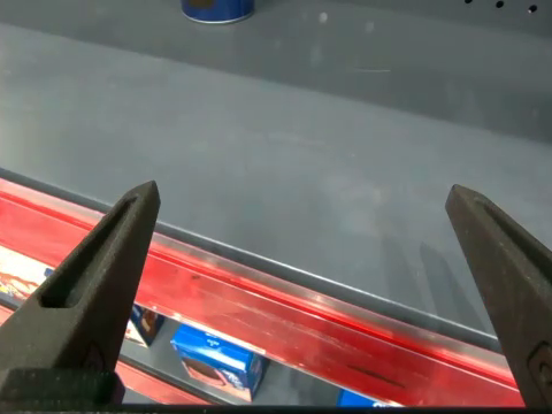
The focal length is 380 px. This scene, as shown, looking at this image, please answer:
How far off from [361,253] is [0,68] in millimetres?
275

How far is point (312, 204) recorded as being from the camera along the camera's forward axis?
18.5 centimetres

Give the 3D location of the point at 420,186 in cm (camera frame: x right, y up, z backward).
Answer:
(7.3, 1.0, -19.0)

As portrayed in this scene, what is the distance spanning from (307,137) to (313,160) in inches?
0.71

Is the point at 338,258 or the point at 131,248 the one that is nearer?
the point at 131,248

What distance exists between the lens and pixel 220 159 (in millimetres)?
205

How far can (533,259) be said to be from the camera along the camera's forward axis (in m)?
0.091

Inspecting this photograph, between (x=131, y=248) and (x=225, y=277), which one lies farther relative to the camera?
(x=225, y=277)

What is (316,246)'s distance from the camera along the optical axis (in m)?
0.170

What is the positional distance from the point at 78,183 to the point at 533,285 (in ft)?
0.652

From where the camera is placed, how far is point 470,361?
139 millimetres

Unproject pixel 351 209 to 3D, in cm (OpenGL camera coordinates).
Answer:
(3.6, -0.1, -18.2)

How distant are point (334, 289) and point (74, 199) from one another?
0.140m

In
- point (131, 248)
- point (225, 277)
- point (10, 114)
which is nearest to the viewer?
point (131, 248)

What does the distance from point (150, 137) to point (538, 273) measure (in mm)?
195

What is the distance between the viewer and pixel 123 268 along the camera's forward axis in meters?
0.094

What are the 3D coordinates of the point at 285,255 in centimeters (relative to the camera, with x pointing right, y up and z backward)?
(0.4, -2.2, -16.8)

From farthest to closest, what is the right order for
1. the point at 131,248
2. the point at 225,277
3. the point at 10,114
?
the point at 10,114 > the point at 225,277 > the point at 131,248

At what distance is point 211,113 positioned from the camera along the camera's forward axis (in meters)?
0.229

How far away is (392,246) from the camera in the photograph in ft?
0.553

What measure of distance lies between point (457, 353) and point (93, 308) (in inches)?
5.03

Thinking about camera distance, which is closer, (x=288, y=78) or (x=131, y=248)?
(x=131, y=248)

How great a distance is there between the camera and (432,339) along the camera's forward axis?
0.144m
